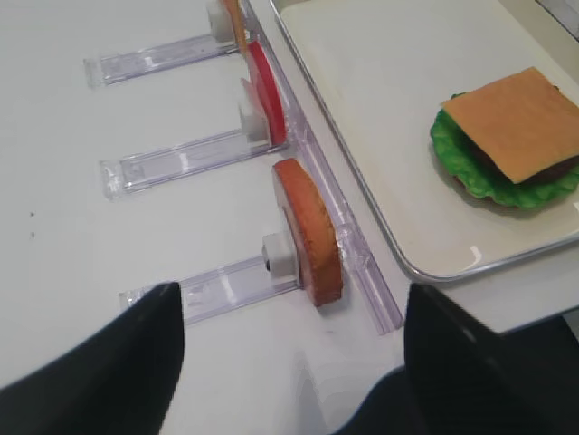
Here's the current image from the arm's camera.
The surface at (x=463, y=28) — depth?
Roughly 46.1 cm
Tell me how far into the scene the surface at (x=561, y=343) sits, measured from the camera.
Roughly 30.0 cm
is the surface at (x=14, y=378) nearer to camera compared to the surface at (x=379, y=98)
Yes
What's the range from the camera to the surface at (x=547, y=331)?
Roughly 30.4 cm
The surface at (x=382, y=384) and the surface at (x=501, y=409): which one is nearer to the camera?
The surface at (x=501, y=409)
